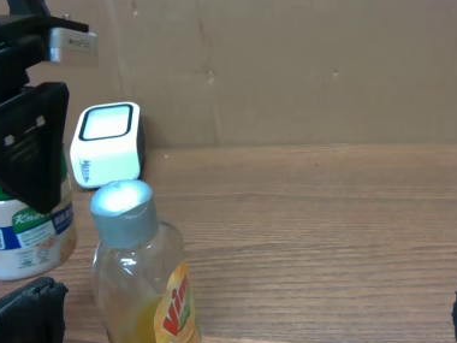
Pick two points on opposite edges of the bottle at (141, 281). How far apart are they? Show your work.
Physical size ≈ 4.9 cm
Endpoints: (94, 293), (187, 271)
Size in pixels = √((187 - 94)² + (293 - 271)²) = 96 px
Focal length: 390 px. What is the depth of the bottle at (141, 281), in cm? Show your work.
Distance from the camera = focal length × physical size / size in pixels = 390 × 4.9 / 96 = 19.9 cm
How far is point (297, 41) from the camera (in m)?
0.573
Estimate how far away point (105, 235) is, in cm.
19.7
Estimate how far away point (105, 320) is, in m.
0.213
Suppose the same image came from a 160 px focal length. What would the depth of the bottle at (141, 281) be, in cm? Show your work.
Distance from the camera = focal length × physical size / size in pixels = 160 × 4.9 / 96 = 8.2 cm
